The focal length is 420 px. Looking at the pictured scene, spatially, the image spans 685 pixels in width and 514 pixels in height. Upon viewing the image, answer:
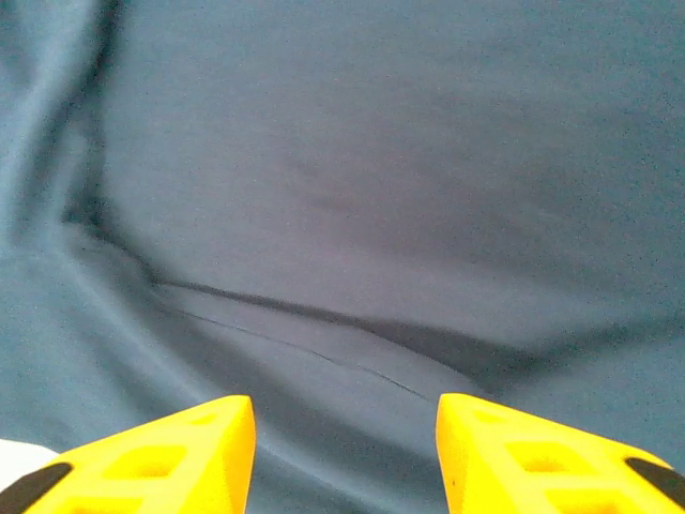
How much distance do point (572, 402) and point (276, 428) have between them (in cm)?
11.8

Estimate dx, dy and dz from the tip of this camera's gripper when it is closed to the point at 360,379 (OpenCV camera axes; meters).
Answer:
(0.008, 0.014, 0.079)

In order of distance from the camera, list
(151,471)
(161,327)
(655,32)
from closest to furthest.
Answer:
(151,471) < (655,32) < (161,327)

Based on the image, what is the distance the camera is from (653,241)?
0.479ft

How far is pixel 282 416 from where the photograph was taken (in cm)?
18.0

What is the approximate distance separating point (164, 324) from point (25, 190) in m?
0.103

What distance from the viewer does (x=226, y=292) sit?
185mm

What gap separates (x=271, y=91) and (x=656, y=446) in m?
0.199

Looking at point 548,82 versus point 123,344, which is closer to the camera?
point 548,82

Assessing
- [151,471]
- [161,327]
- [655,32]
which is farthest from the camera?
[161,327]

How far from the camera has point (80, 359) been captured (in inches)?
8.05

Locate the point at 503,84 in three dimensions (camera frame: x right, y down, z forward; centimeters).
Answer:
(6.2, -6.5, 15.7)

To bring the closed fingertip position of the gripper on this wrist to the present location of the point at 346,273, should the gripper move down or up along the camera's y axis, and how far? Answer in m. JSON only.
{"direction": "up", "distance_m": 0.029}

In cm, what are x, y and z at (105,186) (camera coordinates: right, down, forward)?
(-11.0, -3.4, 19.8)

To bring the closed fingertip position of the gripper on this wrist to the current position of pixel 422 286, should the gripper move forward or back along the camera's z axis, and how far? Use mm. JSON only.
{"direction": "forward", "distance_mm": 72}

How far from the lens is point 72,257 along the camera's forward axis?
0.204 m

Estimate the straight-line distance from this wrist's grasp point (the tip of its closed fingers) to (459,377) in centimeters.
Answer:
8.4

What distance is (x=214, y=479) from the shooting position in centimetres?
6.8

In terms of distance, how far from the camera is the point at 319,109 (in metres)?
0.173

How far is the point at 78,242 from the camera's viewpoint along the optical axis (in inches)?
8.00

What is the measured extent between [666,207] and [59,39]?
0.272 m

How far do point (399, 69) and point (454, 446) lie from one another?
140 millimetres

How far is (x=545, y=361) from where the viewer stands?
0.508 feet

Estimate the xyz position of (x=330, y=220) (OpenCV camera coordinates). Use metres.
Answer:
(-0.003, -0.016, 0.173)

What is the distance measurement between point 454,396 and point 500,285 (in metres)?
0.083
